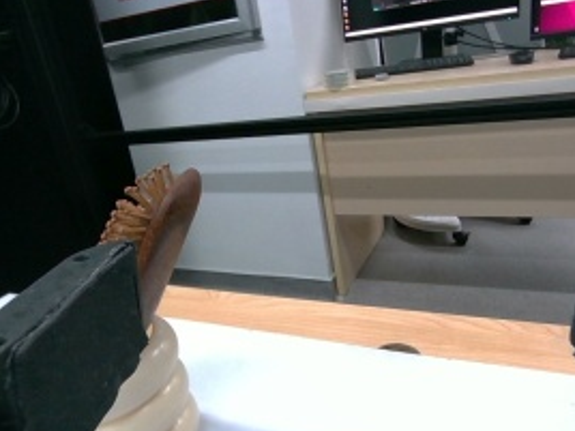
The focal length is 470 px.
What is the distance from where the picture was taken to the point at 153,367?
310 mm

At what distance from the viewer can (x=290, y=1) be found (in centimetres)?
136.4

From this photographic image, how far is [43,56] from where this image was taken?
1.425 metres

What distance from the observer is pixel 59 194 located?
5.337 feet

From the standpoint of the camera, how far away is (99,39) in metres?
1.403

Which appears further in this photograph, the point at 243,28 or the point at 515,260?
the point at 515,260

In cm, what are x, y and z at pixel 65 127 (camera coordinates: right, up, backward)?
(-68.3, 27.1, -148.5)

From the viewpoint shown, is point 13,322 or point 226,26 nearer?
point 13,322

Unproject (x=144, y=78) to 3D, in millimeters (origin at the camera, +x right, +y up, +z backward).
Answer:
(-490, 475, -1654)

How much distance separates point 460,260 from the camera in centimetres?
177.1

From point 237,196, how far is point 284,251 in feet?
0.867

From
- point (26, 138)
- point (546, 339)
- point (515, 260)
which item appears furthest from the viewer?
point (515, 260)

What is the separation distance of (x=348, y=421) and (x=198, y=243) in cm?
156.5

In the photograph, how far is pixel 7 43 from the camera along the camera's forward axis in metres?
1.433

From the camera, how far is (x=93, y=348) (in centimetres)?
7.8

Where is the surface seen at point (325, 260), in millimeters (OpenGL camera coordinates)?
(136, -161, -1652)

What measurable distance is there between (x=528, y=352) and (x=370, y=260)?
1500 mm

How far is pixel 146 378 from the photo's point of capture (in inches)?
12.03

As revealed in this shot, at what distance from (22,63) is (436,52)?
4.505ft

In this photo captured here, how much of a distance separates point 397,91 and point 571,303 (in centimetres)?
85.9

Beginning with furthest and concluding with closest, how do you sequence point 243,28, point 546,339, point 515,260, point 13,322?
point 515,260, point 243,28, point 546,339, point 13,322

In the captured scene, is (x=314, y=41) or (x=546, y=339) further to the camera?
(x=314, y=41)

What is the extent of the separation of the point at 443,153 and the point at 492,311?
53.0cm
